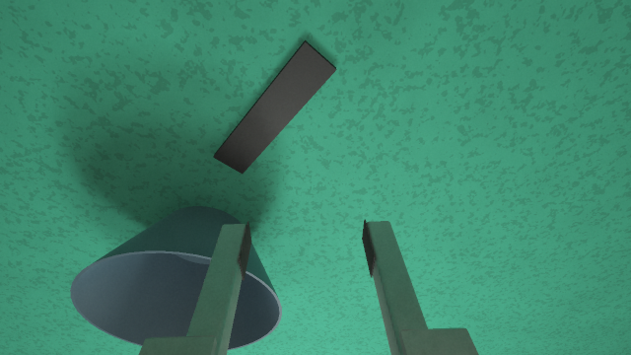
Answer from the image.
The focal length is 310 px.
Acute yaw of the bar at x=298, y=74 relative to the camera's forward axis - 44 deg
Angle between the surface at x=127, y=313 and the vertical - 26 deg
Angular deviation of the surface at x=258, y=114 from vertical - 90 deg
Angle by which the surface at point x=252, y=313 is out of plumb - 26 deg
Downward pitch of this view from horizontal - 50 deg
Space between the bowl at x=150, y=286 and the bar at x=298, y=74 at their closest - 1.7 in
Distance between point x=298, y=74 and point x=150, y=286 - 8.8 in
